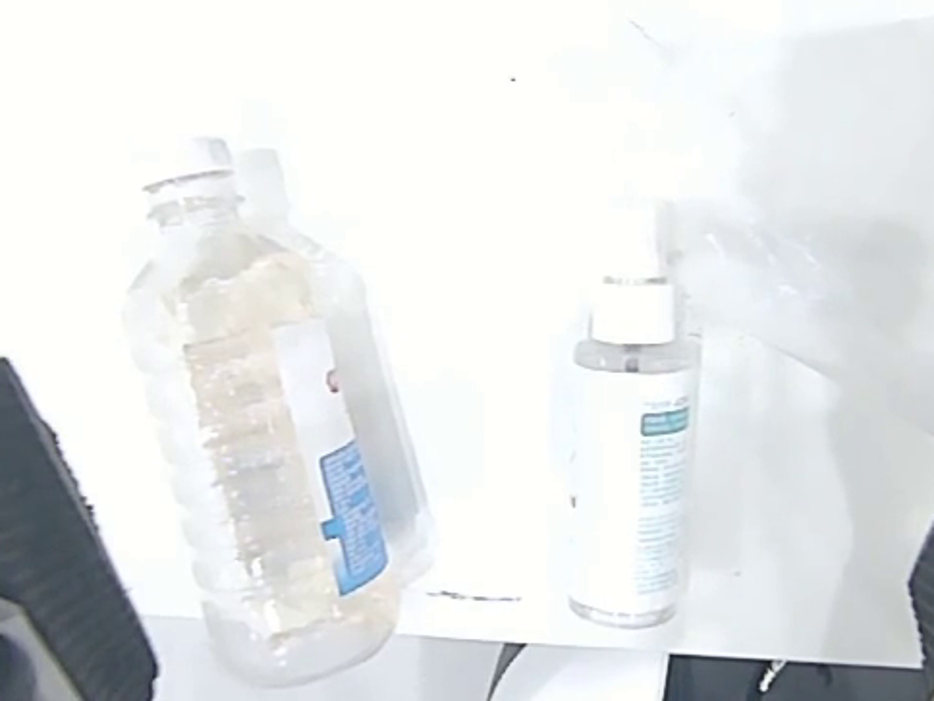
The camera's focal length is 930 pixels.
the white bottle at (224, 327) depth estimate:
282 millimeters.
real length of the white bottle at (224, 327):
175 millimeters.
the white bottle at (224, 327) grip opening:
58 millimeters.
